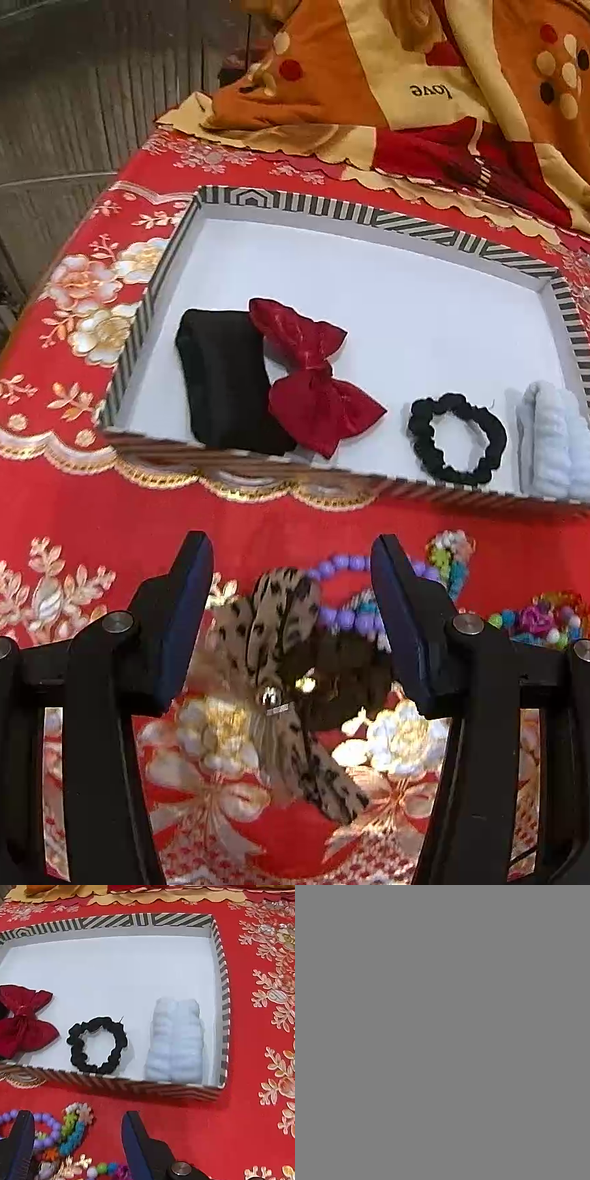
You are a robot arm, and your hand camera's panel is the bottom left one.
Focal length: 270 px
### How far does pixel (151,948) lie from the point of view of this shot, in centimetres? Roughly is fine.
34 cm

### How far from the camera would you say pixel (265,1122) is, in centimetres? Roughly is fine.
21 cm

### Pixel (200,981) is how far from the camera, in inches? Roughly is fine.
12 in

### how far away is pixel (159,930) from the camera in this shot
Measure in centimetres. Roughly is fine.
34 cm

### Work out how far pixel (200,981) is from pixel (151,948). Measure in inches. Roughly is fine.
3 in

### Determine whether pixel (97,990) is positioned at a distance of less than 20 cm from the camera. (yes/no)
no

